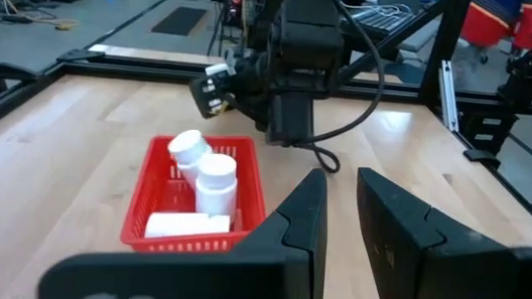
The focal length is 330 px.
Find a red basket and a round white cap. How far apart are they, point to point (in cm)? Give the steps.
Red basket: pixel (163, 193), depth ~ 36.0 cm
Round white cap: pixel (218, 164), depth ~ 31.7 cm
Offset across the image ~ 8.2 cm
Depth offset = 36.0 - 31.7 = 4.3 cm
Total distance = sqrt(offset across the image**2 + depth offset**2) = sqrt(8.2**2 + 4.3**2) = 9.3 cm
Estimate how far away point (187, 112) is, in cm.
54.4
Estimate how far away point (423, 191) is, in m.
0.449
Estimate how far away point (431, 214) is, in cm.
7.1
